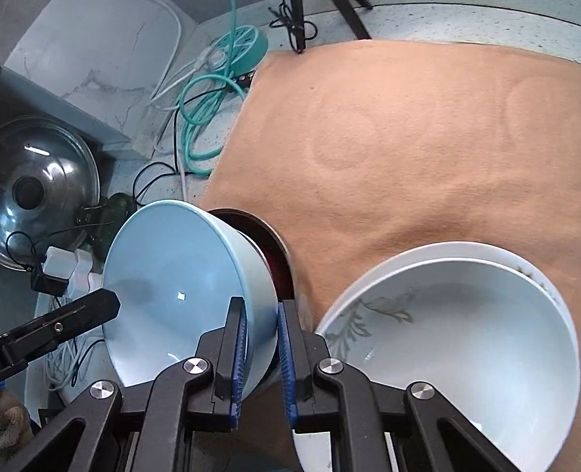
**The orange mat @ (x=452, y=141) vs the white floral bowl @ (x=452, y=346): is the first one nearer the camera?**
No.

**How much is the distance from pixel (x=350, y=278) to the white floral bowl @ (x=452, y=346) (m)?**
Somewhere around 0.096 meters.

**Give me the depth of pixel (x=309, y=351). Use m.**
0.090 meters or so.

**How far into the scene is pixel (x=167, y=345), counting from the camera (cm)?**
Maybe 15.7 centimeters.

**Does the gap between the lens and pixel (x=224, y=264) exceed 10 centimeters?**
Yes.

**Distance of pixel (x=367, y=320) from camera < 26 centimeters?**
Yes.

